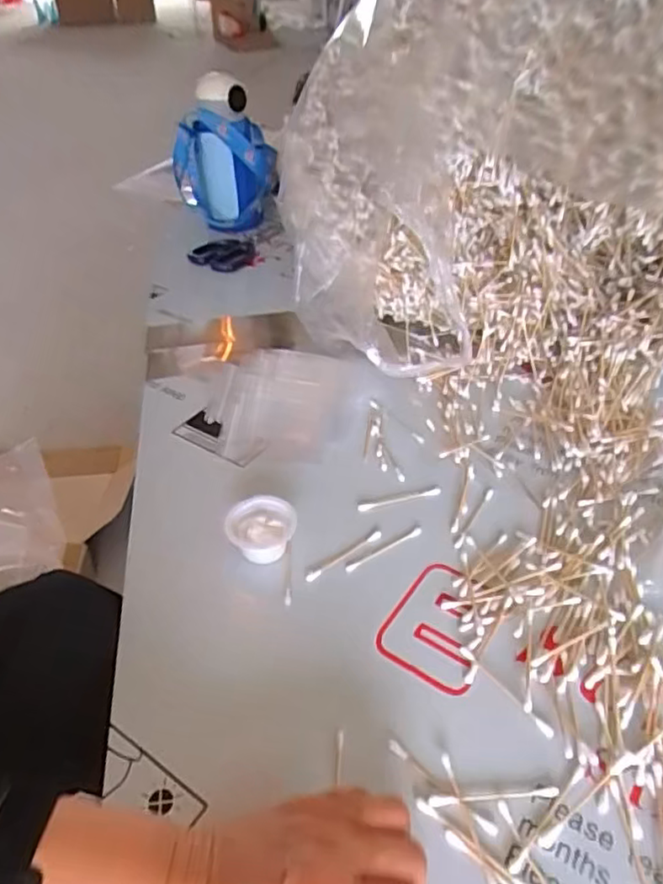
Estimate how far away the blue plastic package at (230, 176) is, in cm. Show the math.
Endpoints: (213, 109), (213, 230)
Actual span ~ 18.7 cm
Apparent span = 230 - 109 = 121 px
Focal length ~ 630 px
Distance = focal length * actual span / apparent span = 630 * 18.7 / 121 = 97.4 cm
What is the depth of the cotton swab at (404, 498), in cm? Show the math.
Endpoints: (357, 508), (440, 490)
Actual span ~ 7.3 cm
Apparent span = sqrt((440 - 357)**2 + (508 - 490)**2) = 85 px
Distance = focal length * actual span / apparent span = 630 * 7.3 / 85 = 54.1 cm
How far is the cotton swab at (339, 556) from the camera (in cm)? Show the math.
Endpoints: (304, 578), (380, 530)
Actual span ~ 7.0 cm
Apparent span = sqrt((380 - 304)**2 + (578 - 530)**2) = 90 px
Distance = focal length * actual span / apparent span = 630 * 7.0 / 90 = 49.0 cm
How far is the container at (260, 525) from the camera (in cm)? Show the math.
Endpoints: (223, 527), (296, 527)
Actual span ~ 5.7 cm
Apparent span = 296 - 223 = 73 px
Distance = focal length * actual span / apparent span = 630 * 5.7 / 73 = 49.2 cm
